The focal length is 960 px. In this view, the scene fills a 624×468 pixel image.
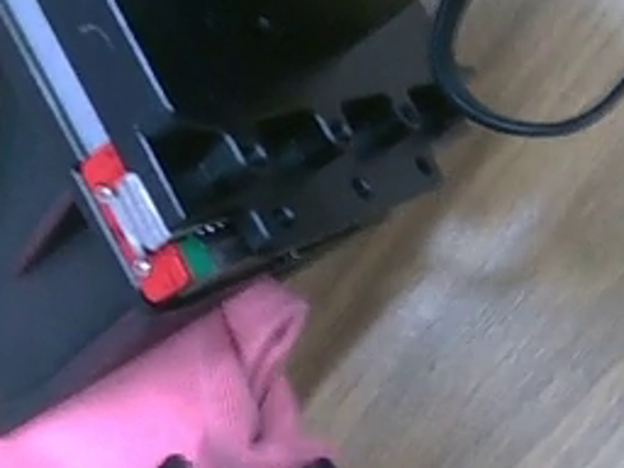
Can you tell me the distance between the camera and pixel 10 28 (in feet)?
0.396

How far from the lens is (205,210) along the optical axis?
4.46 inches

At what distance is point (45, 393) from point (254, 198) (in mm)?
73

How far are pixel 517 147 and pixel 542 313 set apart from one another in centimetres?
3.5

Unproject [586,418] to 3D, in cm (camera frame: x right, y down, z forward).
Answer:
(5.6, 3.8, 19.4)

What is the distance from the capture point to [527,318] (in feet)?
0.652

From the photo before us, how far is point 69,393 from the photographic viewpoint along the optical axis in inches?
6.58

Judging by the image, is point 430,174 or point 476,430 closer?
point 430,174

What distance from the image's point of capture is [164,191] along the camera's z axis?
0.111 m

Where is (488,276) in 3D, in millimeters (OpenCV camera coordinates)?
(37, 9, 201)

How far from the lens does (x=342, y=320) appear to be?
20.3 centimetres

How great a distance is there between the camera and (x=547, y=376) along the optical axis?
196mm

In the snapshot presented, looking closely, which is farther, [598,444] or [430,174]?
[598,444]

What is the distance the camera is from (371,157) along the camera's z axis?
142mm

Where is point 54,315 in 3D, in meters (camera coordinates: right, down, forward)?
(-0.044, 0.014, 0.163)

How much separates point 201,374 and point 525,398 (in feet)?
0.220

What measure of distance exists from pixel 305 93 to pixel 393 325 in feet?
0.278

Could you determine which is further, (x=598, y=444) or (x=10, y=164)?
(x=598, y=444)

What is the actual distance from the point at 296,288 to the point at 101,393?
1.84 inches

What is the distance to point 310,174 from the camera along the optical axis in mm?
130

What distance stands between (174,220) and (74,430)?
9.1 cm
